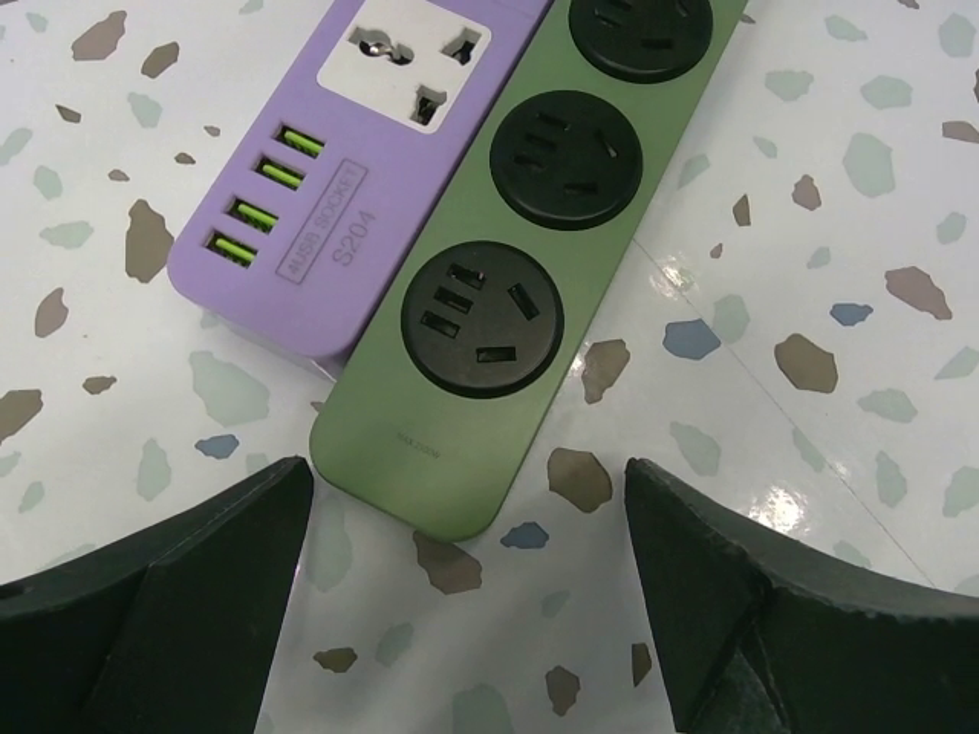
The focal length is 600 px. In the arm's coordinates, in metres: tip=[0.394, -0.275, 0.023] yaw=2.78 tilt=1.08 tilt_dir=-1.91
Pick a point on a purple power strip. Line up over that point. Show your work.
Purple power strip: at (311, 283)
Spot straight below the gripper: (466, 470)
Offset right in the picture ≈ -0.035 m
Offset up in the picture ≈ 0.040 m
Picture right, in the arm's axes = (cos(yaw), sin(yaw)) = (cos(2.78), sin(2.78)) = (-0.935, 0.354)
Picture up, in the arm's axes = (-sin(yaw), cos(yaw)) = (-0.354, -0.935)
Move = offset right × picture right + offset up × picture up = -0.035 × (-0.935, 0.354) + 0.040 × (-0.354, -0.935) = (0.019, -0.050) m
Target = tip + move = (0.394, -0.275) + (0.019, -0.050) = (0.413, -0.325) m
Length of the move = √(0.019² + (-0.050)²) = 0.053 m
Lined up already (within 0.02 m)? 0.053 ≥ 0.02, so no
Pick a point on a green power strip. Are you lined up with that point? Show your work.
Green power strip: at (426, 427)
Spot straight below the gripper: (466, 470)
Offset right in the picture ≈ -0.007 m
Offset up in the picture ≈ 0.008 m
Picture right, in the arm's axes = (cos(yaw), sin(yaw)) = (cos(2.78), sin(2.78)) = (-0.935, 0.354)
Picture up, in the arm's axes = (-sin(yaw), cos(yaw)) = (-0.354, -0.935)
Move = offset right × picture right + offset up × picture up = -0.007 × (-0.935, 0.354) + 0.008 × (-0.354, -0.935) = (0.004, -0.010) m
Target = tip + move = (0.394, -0.275) + (0.004, -0.010) = (0.398, -0.285) m
Length of the move = √(0.004² + (-0.010)²) = 0.011 m
Lined up (within 0.02 m)? 0.011 < 0.02, so yes
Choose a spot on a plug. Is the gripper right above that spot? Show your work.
Plug: at (481, 306)
Spot straight below the gripper: (466, 470)
Offset right in the picture ≈ 0.004 m
Offset up in the picture ≈ 0.035 m
Picture right, in the arm's axes = (cos(yaw), sin(yaw)) = (cos(2.78), sin(2.78)) = (-0.935, 0.354)
Picture up, in the arm's axes = (-sin(yaw), cos(yaw)) = (-0.354, -0.935)
Move = offset right × picture right + offset up × picture up = 0.004 × (-0.935, 0.354) + 0.035 × (-0.354, -0.935) = (-0.016, -0.031) m
Target = tip + move = (0.394, -0.275) + (-0.016, -0.031) = (0.378, -0.306) m
Length of the move = √((-0.016)² + (-0.031)²) = 0.035 m
Lined up (within 0.02 m)? 0.035 ≥ 0.02, so no
